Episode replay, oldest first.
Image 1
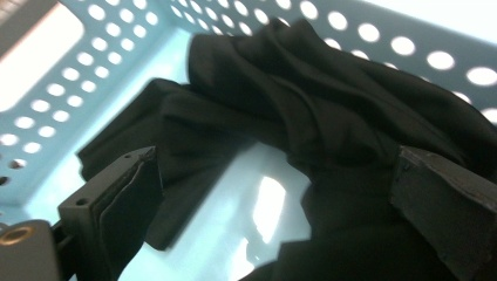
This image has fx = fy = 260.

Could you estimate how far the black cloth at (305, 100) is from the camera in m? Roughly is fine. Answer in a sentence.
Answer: In camera coordinates, the black cloth at (305, 100) has a depth of 0.11 m.
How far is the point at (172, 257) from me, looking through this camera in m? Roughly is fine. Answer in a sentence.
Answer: Along the camera's viewing axis, the point at (172, 257) is 0.16 m out.
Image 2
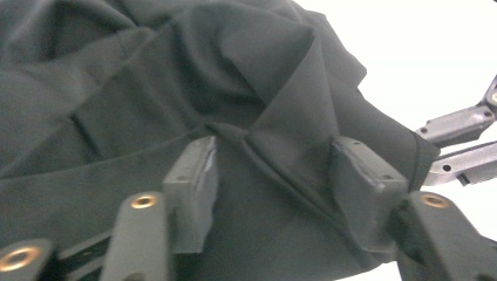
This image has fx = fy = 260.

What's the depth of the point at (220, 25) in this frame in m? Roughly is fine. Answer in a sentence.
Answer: The distance between the lens and the point at (220, 25) is 0.16 m.
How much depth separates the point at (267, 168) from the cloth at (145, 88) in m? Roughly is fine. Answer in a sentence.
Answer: The depth gap between the point at (267, 168) and the farther cloth at (145, 88) is 0.03 m.
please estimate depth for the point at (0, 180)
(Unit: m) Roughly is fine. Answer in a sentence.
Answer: The z-distance from the camera to the point at (0, 180) is 0.10 m.
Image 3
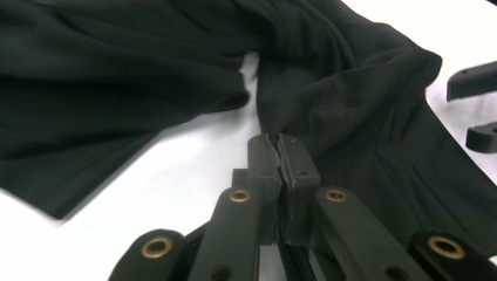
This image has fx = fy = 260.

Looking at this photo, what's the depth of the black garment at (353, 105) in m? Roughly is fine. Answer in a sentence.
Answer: The distance from the camera to the black garment at (353, 105) is 0.16 m.
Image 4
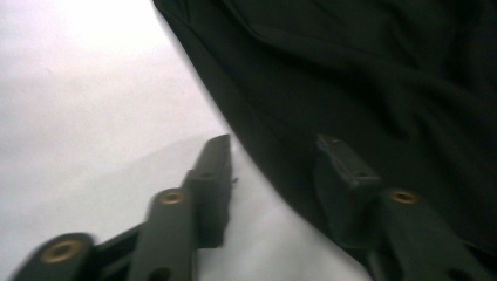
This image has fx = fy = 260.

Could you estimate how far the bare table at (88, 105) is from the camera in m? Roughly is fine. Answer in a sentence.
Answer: The z-distance from the camera to the bare table at (88, 105) is 0.11 m.
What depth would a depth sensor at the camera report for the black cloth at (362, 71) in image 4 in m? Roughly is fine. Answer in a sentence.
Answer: Seen from the camera, the black cloth at (362, 71) in image 4 lies at a depth of 0.14 m.
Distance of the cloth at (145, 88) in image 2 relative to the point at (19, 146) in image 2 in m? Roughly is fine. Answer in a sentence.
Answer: The actual distance between the point at (19, 146) in image 2 and the cloth at (145, 88) in image 2 is close to 0.06 m.
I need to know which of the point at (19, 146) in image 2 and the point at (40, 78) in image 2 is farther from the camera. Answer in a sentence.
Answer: Out of the point at (19, 146) in image 2 and the point at (40, 78) in image 2, the one further from the camera is the point at (40, 78) in image 2.
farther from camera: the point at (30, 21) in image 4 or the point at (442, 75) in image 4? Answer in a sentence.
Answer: Of the point at (30, 21) in image 4 and the point at (442, 75) in image 4, the more distant from the viewpoint is the point at (442, 75) in image 4.
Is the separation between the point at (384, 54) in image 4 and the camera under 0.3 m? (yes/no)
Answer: Yes
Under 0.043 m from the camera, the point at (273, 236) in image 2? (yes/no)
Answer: No
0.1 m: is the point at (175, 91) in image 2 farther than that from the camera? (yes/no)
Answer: Yes
